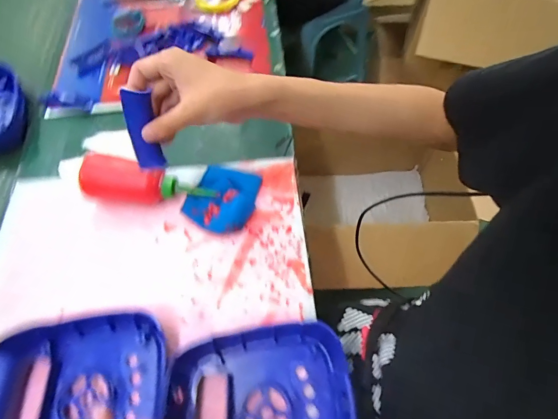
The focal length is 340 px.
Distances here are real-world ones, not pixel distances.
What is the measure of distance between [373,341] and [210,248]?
254 millimetres

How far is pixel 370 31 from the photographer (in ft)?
4.580

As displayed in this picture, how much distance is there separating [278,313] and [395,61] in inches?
39.46

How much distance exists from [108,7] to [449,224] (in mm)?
916

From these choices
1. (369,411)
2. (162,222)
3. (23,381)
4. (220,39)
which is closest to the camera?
(23,381)

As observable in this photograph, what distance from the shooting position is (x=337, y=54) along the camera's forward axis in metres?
1.494

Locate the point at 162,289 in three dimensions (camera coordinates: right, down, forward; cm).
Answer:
(-14.2, 9.6, 40.8)

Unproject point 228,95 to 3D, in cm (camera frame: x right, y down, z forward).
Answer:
(-4.8, -10.7, 31.8)

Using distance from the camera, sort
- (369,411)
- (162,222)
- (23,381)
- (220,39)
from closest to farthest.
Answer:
1. (23,381)
2. (369,411)
3. (162,222)
4. (220,39)

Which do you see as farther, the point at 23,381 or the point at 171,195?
the point at 171,195

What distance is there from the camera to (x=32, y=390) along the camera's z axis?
0.343 metres

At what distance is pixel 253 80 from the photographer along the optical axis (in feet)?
1.077

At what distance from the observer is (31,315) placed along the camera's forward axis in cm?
39.4

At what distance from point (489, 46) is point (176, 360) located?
3.494ft

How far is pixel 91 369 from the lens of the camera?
36.1 cm

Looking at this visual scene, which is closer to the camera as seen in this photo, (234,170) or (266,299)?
(266,299)

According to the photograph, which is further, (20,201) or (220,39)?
(220,39)

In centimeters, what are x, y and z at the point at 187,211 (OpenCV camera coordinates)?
(-12.1, 0.3, 44.4)

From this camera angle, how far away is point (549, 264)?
12.41 inches

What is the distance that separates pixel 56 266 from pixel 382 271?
75.1 cm

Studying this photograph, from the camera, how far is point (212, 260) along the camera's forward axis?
427mm

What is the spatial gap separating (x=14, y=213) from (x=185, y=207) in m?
0.242

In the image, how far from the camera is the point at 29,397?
34.0 centimetres
